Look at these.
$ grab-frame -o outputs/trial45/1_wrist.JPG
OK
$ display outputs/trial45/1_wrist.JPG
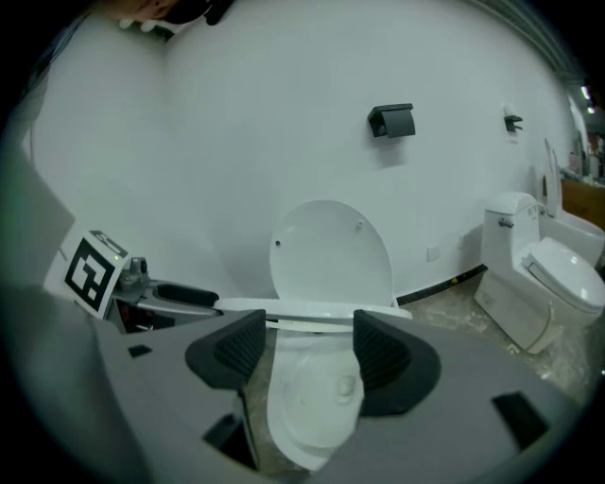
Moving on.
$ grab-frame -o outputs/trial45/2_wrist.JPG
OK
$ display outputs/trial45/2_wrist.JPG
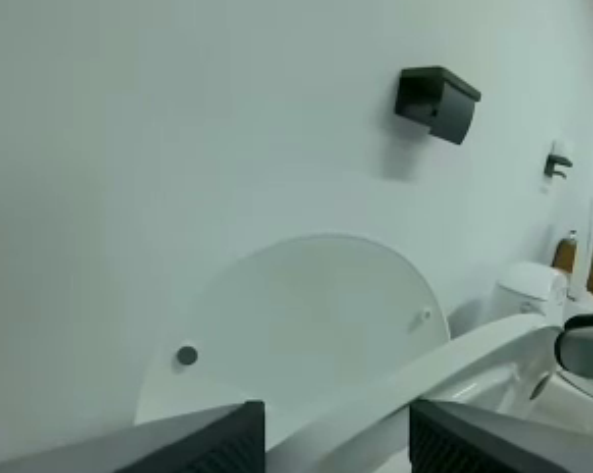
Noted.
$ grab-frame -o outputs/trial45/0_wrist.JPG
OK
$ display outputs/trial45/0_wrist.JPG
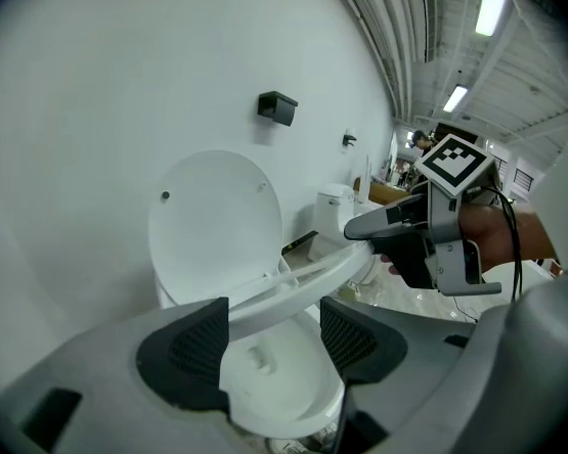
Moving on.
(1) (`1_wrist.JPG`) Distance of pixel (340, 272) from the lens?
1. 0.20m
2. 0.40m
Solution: 2.
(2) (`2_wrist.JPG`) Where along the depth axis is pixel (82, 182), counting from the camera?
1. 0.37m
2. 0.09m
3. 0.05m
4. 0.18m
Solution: 1.
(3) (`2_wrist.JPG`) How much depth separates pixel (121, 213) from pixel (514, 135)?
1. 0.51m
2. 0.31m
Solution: 1.
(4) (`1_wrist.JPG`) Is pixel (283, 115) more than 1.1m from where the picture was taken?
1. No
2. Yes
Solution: 1.
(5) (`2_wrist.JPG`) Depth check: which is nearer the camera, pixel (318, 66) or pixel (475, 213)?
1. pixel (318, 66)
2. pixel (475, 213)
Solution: 1.
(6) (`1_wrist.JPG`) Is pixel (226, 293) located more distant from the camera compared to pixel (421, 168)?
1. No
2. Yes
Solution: 2.
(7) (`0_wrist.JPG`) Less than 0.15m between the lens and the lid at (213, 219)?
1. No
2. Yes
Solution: 1.
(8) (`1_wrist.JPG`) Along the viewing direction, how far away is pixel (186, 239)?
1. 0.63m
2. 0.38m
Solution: 1.
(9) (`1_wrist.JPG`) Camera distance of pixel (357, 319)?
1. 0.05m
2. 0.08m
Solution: 2.
